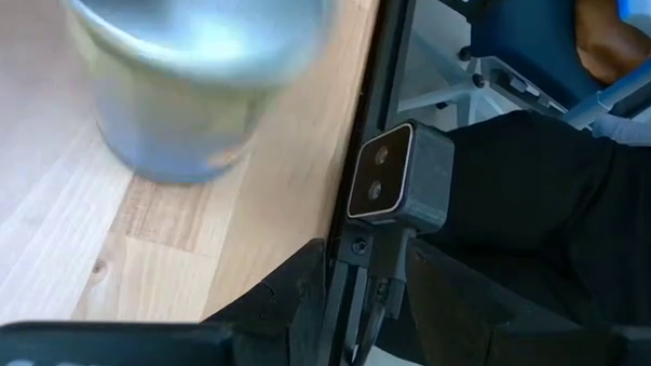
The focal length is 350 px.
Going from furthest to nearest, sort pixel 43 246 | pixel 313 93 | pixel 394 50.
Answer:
1. pixel 394 50
2. pixel 313 93
3. pixel 43 246

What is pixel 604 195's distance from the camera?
411 millimetres

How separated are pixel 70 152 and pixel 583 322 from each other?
18.34 inches

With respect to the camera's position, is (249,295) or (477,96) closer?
(249,295)

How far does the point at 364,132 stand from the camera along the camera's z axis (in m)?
0.205

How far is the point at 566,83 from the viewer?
801mm

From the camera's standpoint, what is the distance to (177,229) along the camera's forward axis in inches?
6.19

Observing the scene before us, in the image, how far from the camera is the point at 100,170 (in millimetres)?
150

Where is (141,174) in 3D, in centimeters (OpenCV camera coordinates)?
(-8.1, -0.4, 15.5)

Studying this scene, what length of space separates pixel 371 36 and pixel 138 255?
0.623ft

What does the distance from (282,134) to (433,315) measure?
0.132 meters

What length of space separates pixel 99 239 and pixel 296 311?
4.72 inches

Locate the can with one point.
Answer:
[187, 79]

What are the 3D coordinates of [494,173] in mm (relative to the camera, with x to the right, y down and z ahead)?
(224, -13, 457)

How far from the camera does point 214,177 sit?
169 millimetres

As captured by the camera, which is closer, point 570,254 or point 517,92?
point 570,254

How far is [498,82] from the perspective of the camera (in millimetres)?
909

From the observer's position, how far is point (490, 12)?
20.87 inches
